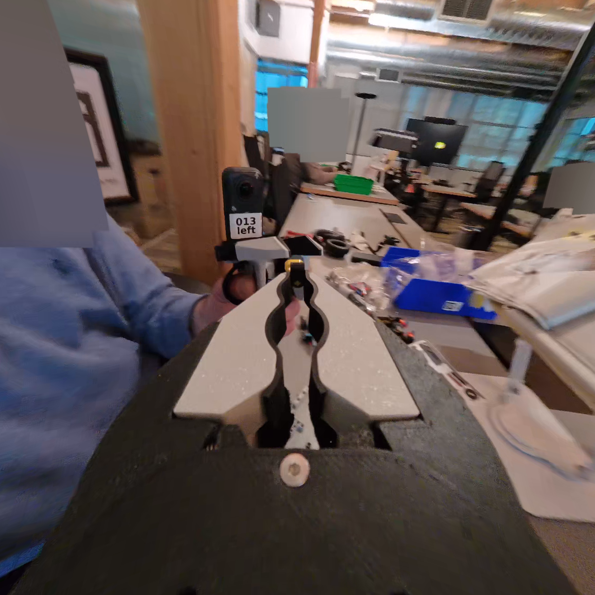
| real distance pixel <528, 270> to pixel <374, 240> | 0.770 metres |
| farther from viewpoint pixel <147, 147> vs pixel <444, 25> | pixel <444, 25> |
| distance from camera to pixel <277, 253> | 0.174 metres |
